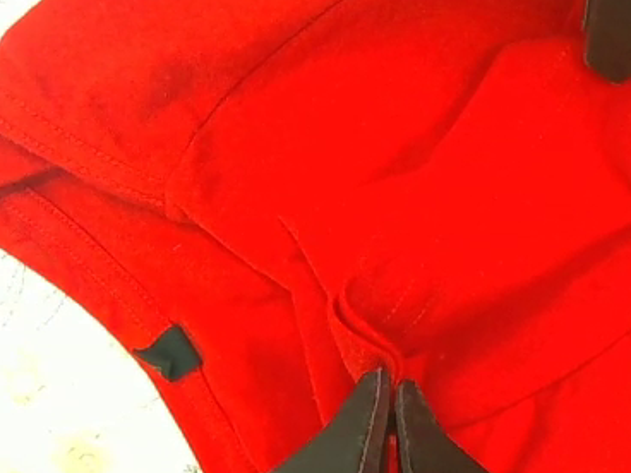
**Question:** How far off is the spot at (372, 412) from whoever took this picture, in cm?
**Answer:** Approx. 11.4 cm

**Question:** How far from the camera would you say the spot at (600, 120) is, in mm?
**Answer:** Approx. 174 mm

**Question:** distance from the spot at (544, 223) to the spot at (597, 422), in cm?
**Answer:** Approx. 6.0 cm

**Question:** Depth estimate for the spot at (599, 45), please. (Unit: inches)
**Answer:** Approx. 6.1 in

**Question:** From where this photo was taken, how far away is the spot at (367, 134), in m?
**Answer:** Approx. 0.203 m

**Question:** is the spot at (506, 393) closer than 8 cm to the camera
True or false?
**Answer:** False

